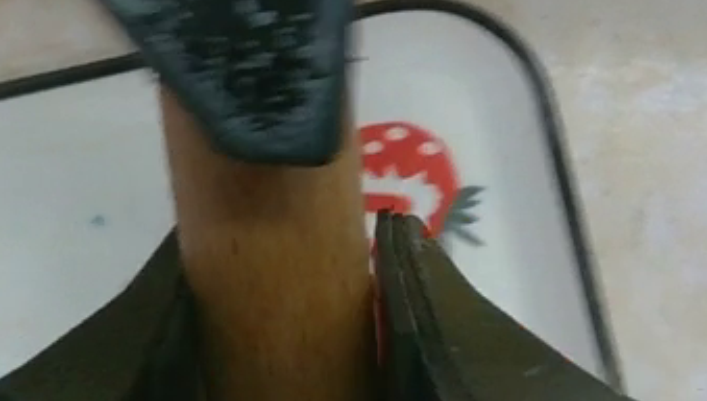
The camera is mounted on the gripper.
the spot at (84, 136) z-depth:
31.5 centimeters.
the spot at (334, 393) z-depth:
11.7 centimeters.
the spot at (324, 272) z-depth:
11.0 centimeters.
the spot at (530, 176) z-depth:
30.1 centimeters.
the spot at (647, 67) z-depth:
30.3 centimeters.
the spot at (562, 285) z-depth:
29.6 centimeters.
